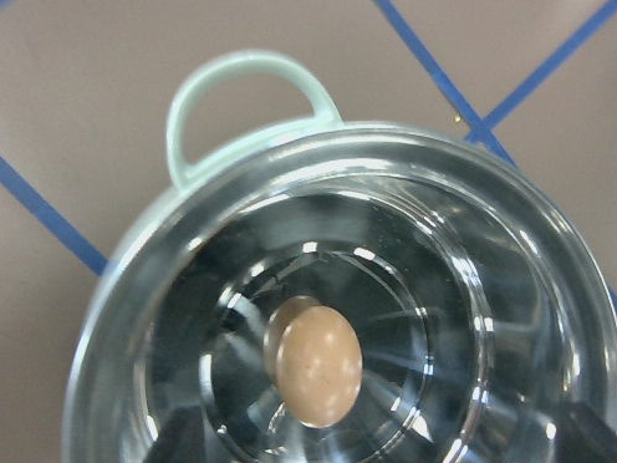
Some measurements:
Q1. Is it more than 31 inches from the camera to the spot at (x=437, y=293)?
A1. no

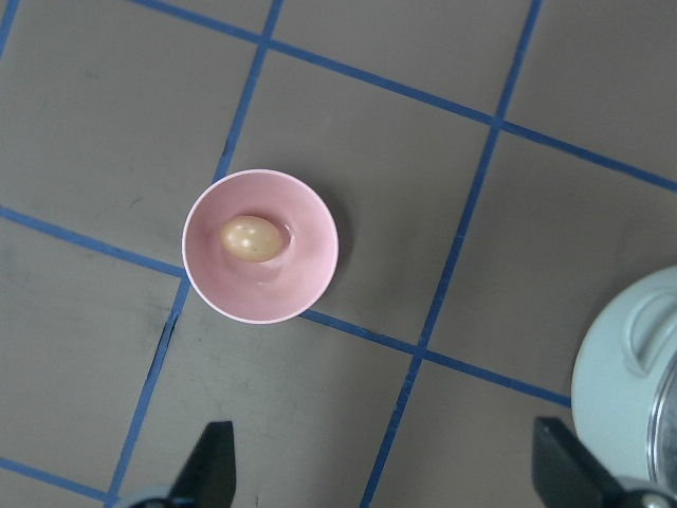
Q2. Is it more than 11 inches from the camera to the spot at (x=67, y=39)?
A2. yes

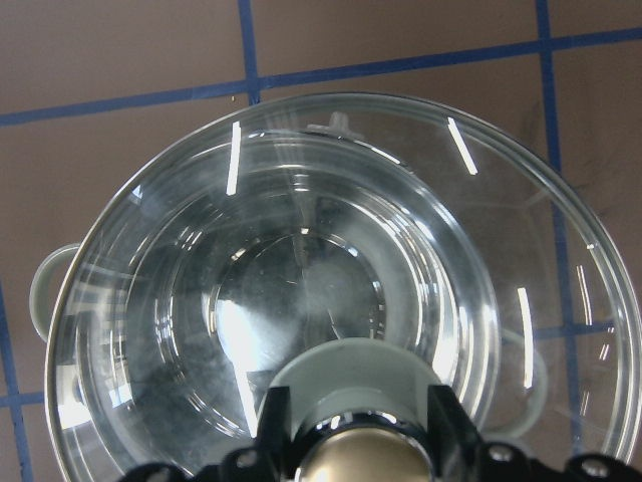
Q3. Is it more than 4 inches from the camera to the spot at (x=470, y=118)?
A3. yes

